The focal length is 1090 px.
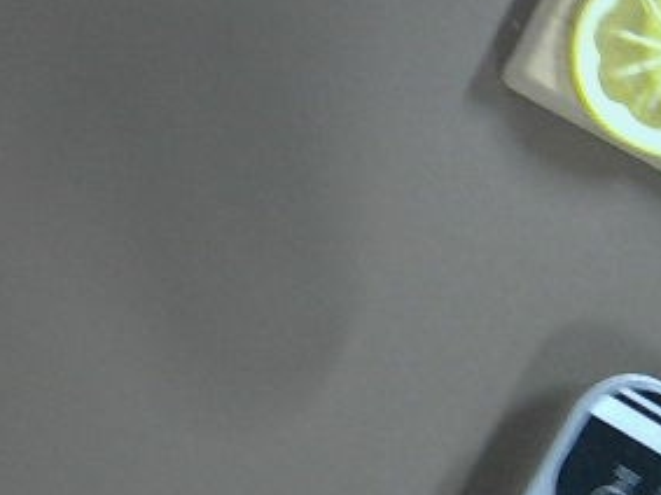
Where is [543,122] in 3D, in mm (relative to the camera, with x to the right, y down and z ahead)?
(63, -37, 333)

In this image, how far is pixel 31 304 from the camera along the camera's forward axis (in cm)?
29.9

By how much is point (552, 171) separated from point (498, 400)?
0.07m

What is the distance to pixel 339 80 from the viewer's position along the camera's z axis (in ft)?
1.05

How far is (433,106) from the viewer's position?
32.5cm

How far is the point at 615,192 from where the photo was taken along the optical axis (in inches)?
13.33

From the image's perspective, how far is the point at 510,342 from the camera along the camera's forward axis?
0.33 meters

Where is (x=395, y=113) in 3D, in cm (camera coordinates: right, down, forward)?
(1.9, -3.9, 32.3)

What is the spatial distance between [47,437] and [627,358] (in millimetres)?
174

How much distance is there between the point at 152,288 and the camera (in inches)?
12.08

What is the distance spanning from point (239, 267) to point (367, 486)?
0.07m

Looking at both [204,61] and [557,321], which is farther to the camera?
[557,321]

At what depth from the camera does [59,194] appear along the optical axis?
0.30m

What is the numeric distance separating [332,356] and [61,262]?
83mm

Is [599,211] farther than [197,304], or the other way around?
[599,211]

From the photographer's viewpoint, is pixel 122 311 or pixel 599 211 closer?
pixel 122 311

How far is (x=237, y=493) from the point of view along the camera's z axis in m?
0.31

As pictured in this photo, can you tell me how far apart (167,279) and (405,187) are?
0.07m

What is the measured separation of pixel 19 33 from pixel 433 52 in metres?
0.12

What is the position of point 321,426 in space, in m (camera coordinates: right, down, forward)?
(-0.003, 0.052, 0.318)

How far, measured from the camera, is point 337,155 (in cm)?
31.9
